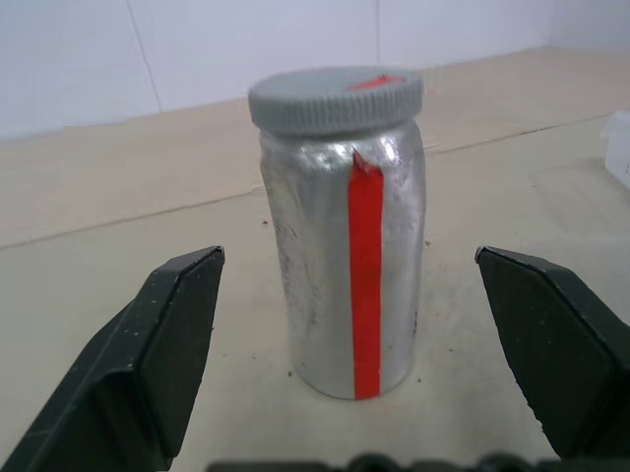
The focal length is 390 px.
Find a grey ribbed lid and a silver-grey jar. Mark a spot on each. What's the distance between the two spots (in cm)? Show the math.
Grey ribbed lid: at (329, 100), depth ~ 9.2 cm
Silver-grey jar: at (342, 164), depth ~ 9.7 cm
Gap across the image ~ 1.5 cm
Depth gap = 9.7 - 9.2 = 0.5 cm
Straight-line distance = sqrt(gap across the image**2 + depth gap**2) = sqrt(1.5**2 + 0.5**2) = 1.6 cm
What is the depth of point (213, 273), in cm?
9.3
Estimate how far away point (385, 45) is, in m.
0.69
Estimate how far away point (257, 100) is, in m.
0.10
